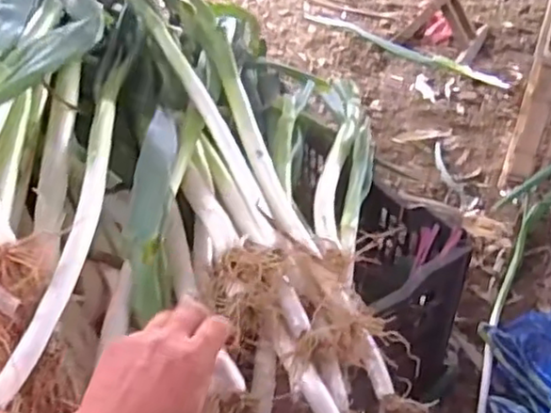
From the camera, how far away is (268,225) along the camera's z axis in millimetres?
687

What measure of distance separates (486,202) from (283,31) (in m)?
0.858

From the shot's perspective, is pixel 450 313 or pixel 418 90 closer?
pixel 450 313

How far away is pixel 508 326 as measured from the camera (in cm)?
97.9

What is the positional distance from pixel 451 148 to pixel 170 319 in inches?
40.55

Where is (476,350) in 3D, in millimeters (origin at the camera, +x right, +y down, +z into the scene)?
(306, 220, 963)

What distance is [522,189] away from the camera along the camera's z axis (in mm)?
1215

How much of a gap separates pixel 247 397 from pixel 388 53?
1346mm

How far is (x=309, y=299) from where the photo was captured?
0.665 m

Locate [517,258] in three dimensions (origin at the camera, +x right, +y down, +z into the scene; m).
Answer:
(0.424, 0.091, 1.095)

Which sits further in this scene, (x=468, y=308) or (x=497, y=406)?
(x=468, y=308)

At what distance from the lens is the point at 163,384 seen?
457 mm

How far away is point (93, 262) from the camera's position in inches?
25.96

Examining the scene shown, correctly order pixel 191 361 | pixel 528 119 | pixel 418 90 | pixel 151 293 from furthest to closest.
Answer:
pixel 418 90, pixel 528 119, pixel 151 293, pixel 191 361

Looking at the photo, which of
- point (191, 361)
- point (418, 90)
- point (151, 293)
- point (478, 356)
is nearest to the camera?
point (191, 361)

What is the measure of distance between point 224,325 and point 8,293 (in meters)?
0.163

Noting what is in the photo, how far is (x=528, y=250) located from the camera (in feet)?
3.687

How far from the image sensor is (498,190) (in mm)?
1251

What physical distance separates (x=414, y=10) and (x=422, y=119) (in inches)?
22.50

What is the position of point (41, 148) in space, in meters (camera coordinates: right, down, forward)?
(-0.234, -0.060, 0.693)

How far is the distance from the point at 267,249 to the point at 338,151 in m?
0.286

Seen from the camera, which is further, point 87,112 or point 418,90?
point 418,90

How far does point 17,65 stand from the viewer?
2.125 ft
